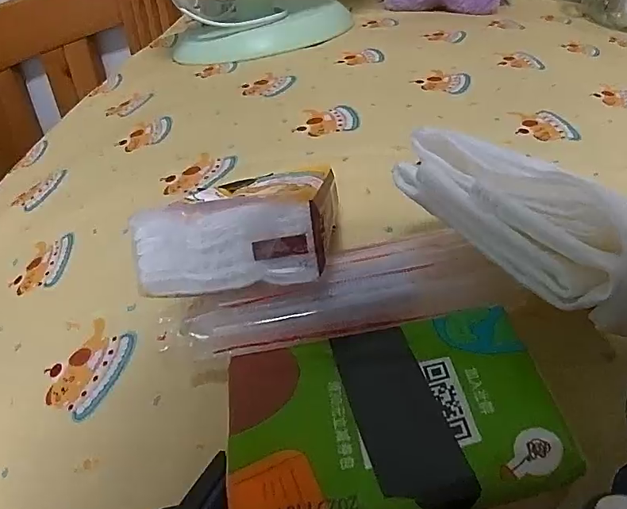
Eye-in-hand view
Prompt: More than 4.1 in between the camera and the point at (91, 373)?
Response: yep

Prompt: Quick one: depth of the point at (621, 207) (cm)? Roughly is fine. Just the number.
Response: 9

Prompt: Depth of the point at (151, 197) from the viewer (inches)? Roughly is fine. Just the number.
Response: 9

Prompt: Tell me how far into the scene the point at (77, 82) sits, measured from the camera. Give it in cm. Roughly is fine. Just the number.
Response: 65

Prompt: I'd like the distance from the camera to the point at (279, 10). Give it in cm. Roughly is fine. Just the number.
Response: 43

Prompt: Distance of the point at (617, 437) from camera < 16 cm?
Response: yep

